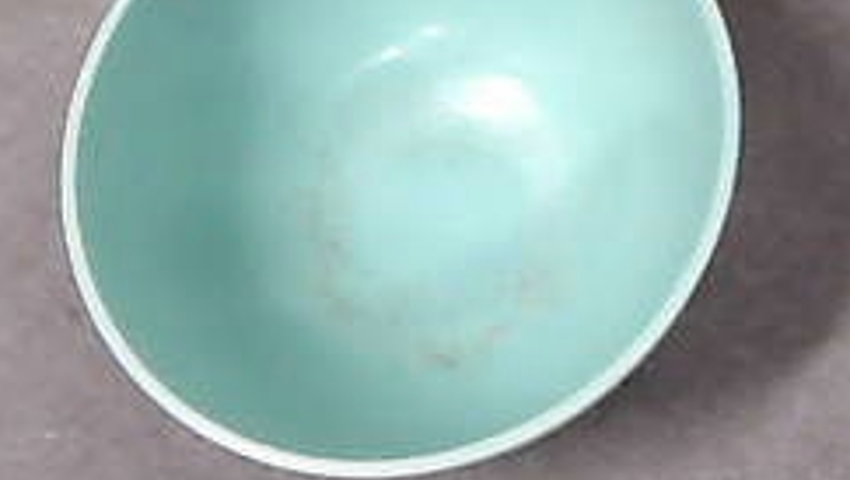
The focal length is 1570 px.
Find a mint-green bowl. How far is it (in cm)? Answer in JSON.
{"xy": [400, 148], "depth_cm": 33.0}
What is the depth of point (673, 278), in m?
0.265
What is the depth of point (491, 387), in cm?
29.9
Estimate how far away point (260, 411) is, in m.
0.293
